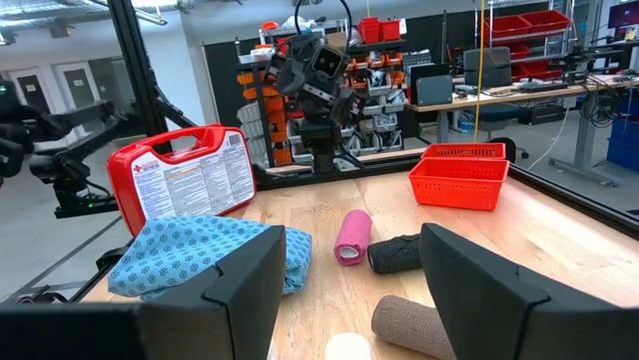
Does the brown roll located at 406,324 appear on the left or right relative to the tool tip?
Right
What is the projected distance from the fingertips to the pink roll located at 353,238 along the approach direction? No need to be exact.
Roughly 28 cm
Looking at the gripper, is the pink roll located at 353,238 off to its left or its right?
Right
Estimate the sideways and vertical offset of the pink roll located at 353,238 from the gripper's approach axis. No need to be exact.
Right: 3 cm; down: 16 cm
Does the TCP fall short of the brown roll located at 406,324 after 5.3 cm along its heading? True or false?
True
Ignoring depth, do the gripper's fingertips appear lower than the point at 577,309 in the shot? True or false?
False
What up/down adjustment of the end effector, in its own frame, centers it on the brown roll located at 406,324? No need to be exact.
Down: 16 cm
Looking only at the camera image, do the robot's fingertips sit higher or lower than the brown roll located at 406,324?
Higher
